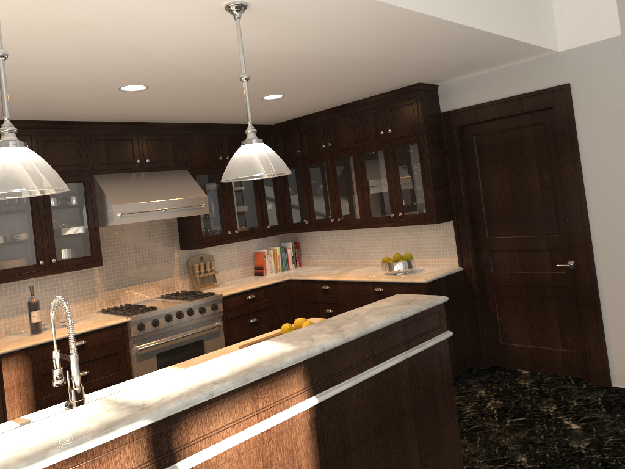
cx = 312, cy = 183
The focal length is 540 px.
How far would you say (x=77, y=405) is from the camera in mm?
1918

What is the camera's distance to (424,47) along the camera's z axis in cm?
358

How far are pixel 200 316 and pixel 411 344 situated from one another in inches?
106

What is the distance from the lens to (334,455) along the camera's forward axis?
2186 millimetres

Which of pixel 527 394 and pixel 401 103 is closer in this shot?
pixel 527 394

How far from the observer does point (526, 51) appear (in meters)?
4.05

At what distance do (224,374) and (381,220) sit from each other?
133 inches

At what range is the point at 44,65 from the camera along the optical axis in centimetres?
296

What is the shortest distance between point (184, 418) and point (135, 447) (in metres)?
0.17

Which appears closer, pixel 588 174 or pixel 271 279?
pixel 588 174

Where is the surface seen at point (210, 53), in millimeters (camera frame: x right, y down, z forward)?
(-587, -752, 3115)

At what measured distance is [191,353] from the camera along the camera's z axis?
4788 mm

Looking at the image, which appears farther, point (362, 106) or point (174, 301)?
point (362, 106)

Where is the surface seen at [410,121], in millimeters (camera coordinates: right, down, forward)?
(885, -557, 4869)

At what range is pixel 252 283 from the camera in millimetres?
5494

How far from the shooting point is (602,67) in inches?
157

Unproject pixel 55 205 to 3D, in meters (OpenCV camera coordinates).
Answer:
(-2.10, 0.18, 4.42)

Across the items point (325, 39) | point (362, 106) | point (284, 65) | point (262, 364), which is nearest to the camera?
point (262, 364)

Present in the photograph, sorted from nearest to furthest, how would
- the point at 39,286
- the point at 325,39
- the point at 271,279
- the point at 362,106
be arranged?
1. the point at 325,39
2. the point at 39,286
3. the point at 362,106
4. the point at 271,279

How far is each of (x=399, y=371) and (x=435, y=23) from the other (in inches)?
74.6

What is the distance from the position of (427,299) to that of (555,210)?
2139 millimetres

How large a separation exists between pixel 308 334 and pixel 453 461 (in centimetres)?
112

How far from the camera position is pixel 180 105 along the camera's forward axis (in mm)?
4486
